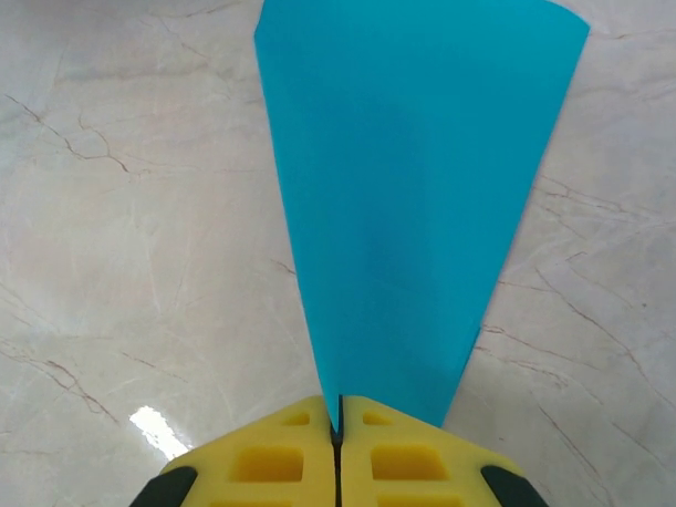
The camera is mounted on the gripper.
Query: Can you tell if the point at (146, 213) is closer to the camera than the point at (318, 293)? Yes or no?
Result: no
Query: Check if the point at (422, 9) is closer to camera than the point at (648, 269). Yes or no?
Result: no
Query: Check which of the point at (448, 96) and the point at (429, 438) is farther from the camera.
Result: the point at (448, 96)
Query: does the camera sit more than 3 inches from the point at (494, 210)
Yes or no?
Result: yes
Query: If you measured straight from the point at (648, 269) to the point at (429, 438) with a ruler, what would you get?
Result: 3.0 inches
